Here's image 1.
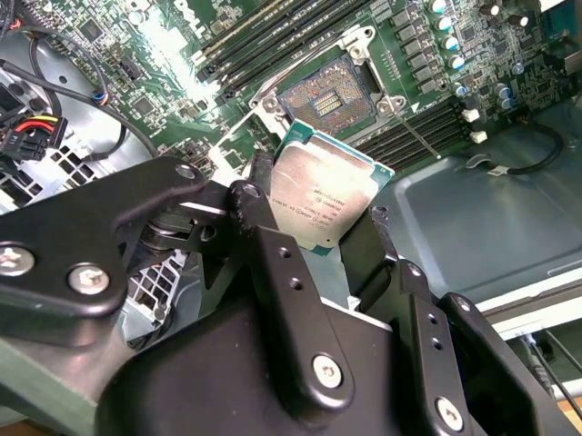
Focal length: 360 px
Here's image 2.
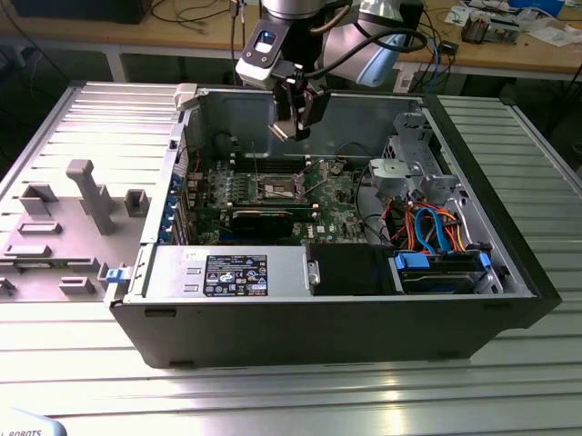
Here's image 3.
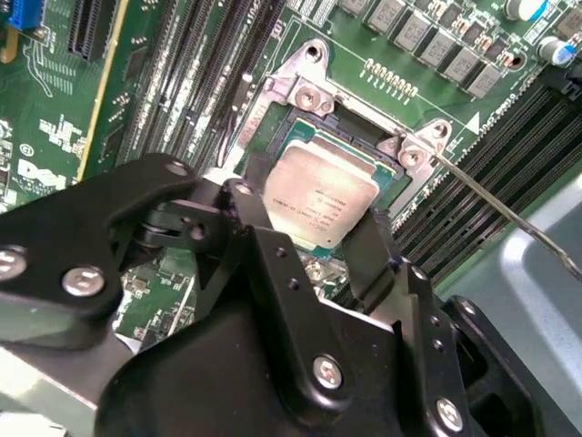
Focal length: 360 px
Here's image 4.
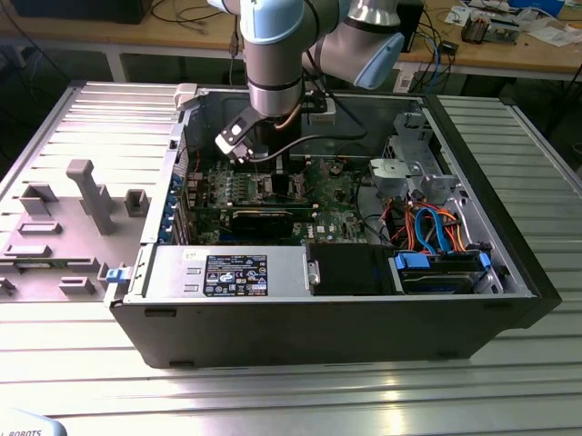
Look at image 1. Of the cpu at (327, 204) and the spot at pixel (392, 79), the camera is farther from the spot at pixel (392, 79).
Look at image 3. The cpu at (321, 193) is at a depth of 14.4 cm.
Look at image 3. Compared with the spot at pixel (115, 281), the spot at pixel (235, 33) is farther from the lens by 5.3 cm.
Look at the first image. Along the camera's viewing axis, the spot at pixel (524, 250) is 20.6 cm out.
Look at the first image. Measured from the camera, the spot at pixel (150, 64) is 25.9 cm away.
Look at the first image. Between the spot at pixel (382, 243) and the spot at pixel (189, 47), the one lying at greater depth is the spot at pixel (189, 47).
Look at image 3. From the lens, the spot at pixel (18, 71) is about 12.7 cm away.
